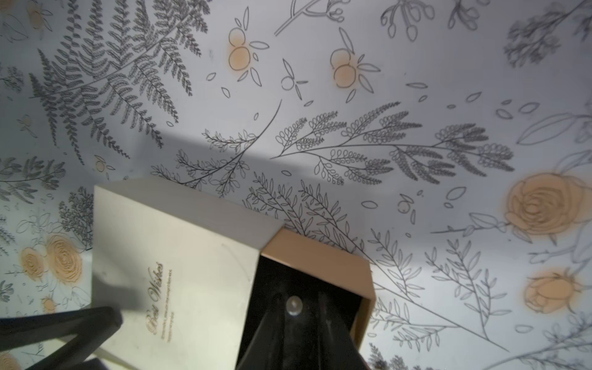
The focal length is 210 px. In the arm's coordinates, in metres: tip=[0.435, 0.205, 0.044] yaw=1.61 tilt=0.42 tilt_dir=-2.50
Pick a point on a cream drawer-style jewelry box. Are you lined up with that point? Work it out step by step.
Cream drawer-style jewelry box: at (182, 248)
Going straight down, the gripper lands at: (311, 272)
Gap right in the image ≈ -0.055 m
Gap up in the image ≈ 0.022 m
Image right, in the arm's axes = (cos(yaw), sin(yaw)) = (cos(1.61), sin(1.61)) = (-0.039, 0.999)
Image up, in the arm's axes = (-sin(yaw), cos(yaw)) = (-0.999, -0.039)
Move = gap right · image right + gap up · image up = -0.055 · (-0.039, 0.999) + 0.022 · (-0.999, -0.039) = (-0.020, -0.056) m
New position = tip + move = (0.435, 0.205) + (-0.020, -0.056) = (0.415, 0.149) m
Length of the move = √((-0.020)² + (-0.056)²) = 0.059 m
Lined up (within 0.02 m)? 0.059 ≥ 0.02, so no
